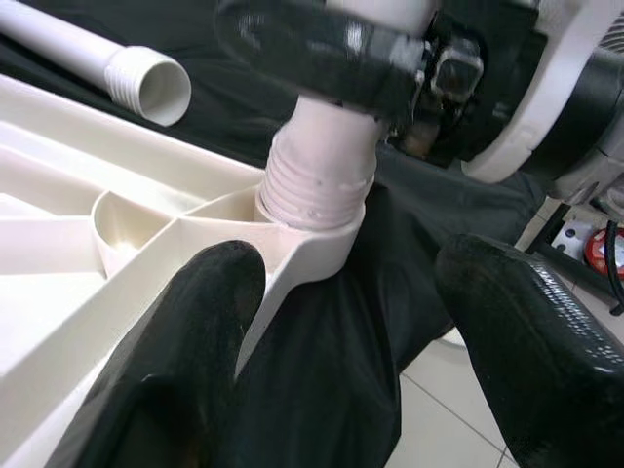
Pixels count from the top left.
nearer the camera? pixel <444, 46> or pixel <194, 236>
A) pixel <444, 46>
B) pixel <194, 236>
Answer: A)
Please tell me the depth of pixel <336, 397> as seen from the camera.
A) 0.181 m
B) 0.103 m
Answer: A)
Estimate depth: pixel <363, 446>.
A) 0.171 m
B) 0.079 m
C) 0.037 m
D) 0.370 m
Answer: A)
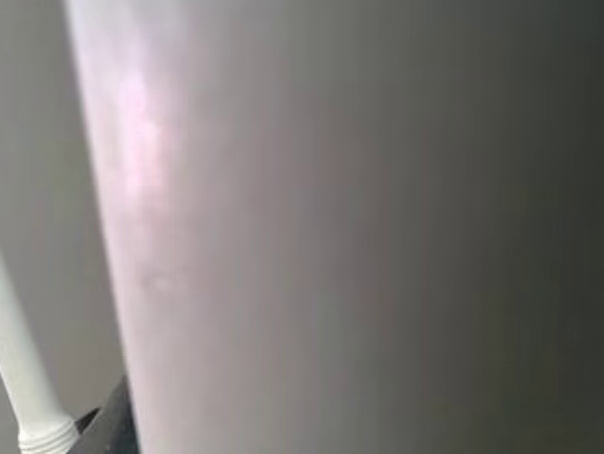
Please tell me the depth of pixel <351, 22> as seen from the camera.
A) 0.091 m
B) 0.157 m
C) 0.031 m
D) 0.053 m
Answer: D)
Estimate depth: pixel <519, 147>.
A) 0.051 m
B) 0.088 m
Answer: A)
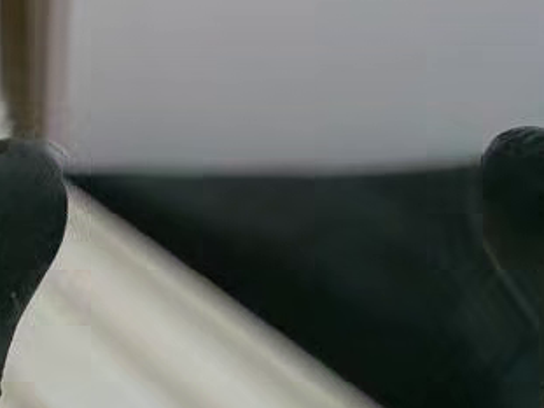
Please tell me the depth of pixel <88, 58> as seen from the camera.
A) 0.263 m
B) 0.558 m
Answer: B)
Estimate depth: pixel <511, 279>.
A) 0.095 m
B) 0.198 m
Answer: A)
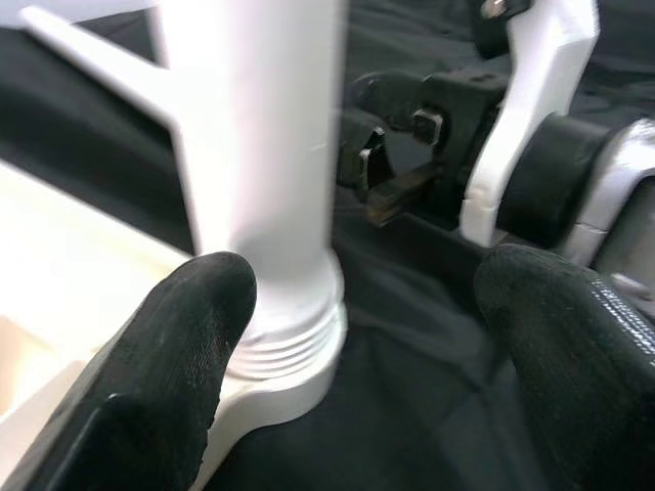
Please tell me the depth of pixel <590, 447> as seen from the camera.
A) 0.038 m
B) 0.064 m
C) 0.108 m
Answer: B)
Estimate depth: pixel <445, 108>.
A) 0.154 m
B) 0.100 m
Answer: A)
